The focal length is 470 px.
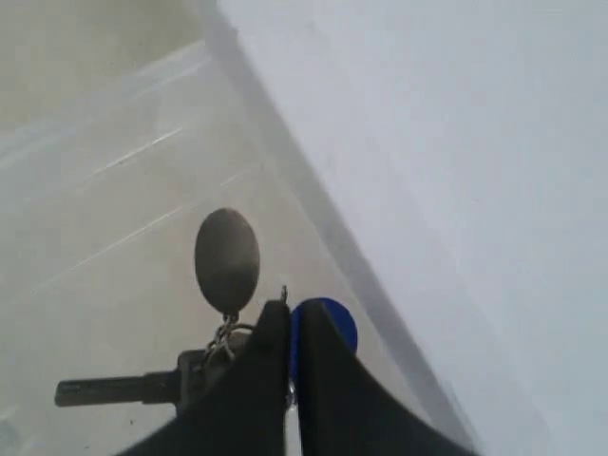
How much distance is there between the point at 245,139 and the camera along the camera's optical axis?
1.150 ft

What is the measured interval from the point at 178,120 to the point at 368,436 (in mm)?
305

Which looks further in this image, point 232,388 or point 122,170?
point 122,170

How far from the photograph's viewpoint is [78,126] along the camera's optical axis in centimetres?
31.4

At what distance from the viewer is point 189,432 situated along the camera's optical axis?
2.49 inches

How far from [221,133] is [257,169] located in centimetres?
3.7

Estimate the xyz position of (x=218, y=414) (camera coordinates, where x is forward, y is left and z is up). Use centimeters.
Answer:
(6.9, 1.2, -3.0)

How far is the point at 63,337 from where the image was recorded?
0.294m

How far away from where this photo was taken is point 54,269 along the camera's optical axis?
0.977 ft

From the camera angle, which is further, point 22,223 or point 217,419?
point 22,223

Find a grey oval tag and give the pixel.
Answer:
[226, 259]

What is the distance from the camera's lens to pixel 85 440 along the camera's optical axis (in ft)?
0.948

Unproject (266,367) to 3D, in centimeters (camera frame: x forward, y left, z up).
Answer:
(8.4, 0.6, -2.8)

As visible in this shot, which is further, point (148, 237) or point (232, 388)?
point (148, 237)

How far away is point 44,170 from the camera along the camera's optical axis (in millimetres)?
304

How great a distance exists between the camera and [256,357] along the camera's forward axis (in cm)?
8.7

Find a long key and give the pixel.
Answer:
[115,389]

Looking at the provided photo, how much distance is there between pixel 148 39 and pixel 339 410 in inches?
12.92
